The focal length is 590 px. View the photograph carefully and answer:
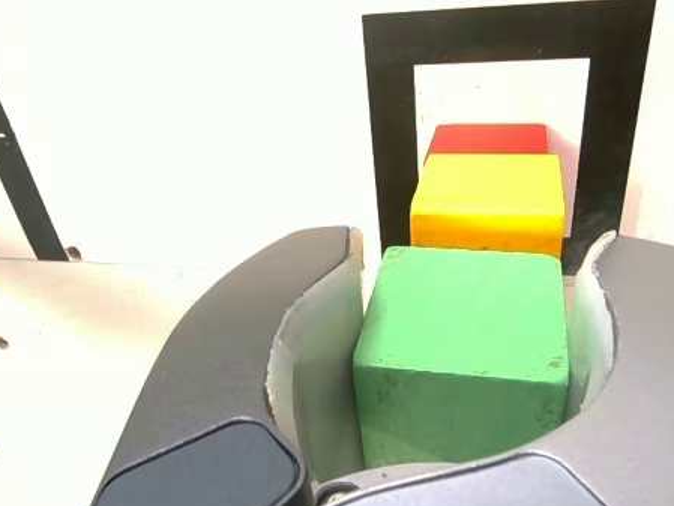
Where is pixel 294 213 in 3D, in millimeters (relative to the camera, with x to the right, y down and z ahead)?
(-18, -17, 264)

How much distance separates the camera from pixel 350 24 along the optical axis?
0.22m

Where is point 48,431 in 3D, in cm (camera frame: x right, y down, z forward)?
(-19.9, 12.4, 40.3)

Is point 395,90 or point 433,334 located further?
point 395,90

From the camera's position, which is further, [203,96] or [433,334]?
[203,96]

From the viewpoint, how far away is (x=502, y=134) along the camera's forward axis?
211mm

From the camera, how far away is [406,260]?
0.13 meters

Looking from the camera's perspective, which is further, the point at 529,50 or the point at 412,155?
the point at 412,155

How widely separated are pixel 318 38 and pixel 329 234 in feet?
0.45

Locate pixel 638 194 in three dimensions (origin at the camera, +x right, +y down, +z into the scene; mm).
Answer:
(115, -22, 220)

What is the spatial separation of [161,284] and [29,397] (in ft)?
0.53

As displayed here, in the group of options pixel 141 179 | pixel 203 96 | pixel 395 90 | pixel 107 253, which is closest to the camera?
pixel 395 90

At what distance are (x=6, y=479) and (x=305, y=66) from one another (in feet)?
1.36

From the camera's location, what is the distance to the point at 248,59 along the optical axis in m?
0.23

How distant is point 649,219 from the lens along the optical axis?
22.4cm

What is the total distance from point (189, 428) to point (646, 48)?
0.642ft

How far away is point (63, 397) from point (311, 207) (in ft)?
0.76

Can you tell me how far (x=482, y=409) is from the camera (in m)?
0.10

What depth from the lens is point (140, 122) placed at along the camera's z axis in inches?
10.29

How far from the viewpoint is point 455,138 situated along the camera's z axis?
0.694 ft

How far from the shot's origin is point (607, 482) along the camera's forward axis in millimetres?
57

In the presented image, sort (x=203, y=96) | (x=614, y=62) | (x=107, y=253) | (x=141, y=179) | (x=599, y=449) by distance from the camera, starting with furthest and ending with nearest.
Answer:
(x=107, y=253)
(x=141, y=179)
(x=203, y=96)
(x=614, y=62)
(x=599, y=449)
